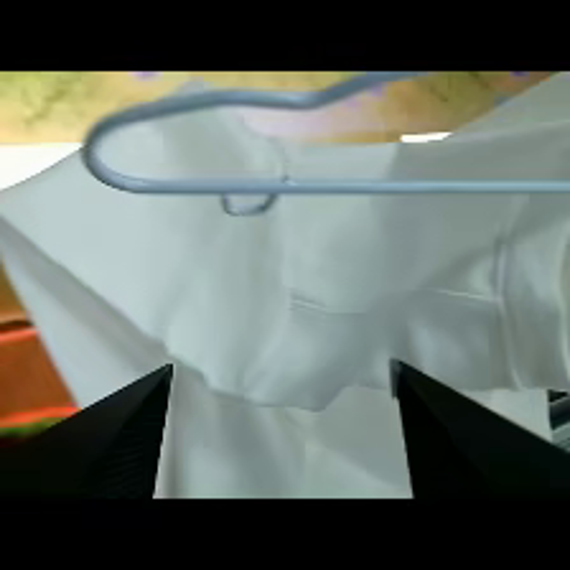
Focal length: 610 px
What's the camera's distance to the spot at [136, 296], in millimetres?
392 mm
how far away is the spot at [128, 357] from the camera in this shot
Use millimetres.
387 mm
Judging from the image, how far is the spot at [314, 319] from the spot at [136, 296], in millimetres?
123 mm
